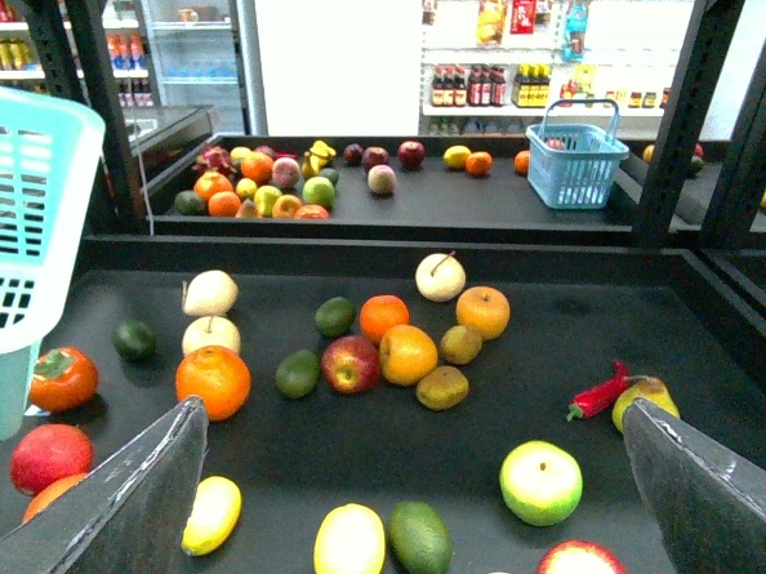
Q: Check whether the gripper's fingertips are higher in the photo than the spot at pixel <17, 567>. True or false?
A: true
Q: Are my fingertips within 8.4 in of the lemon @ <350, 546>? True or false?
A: false
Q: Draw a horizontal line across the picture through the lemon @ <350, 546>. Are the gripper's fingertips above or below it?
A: above
